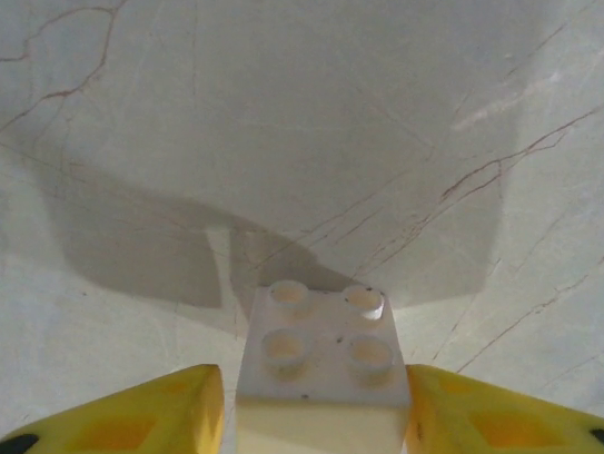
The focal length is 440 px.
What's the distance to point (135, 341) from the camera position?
11.4 centimetres
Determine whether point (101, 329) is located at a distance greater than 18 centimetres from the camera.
no
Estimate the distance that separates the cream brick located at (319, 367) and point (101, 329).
6.2 centimetres
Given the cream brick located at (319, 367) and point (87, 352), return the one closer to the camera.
the cream brick located at (319, 367)
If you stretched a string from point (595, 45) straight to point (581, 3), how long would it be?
0.8 centimetres
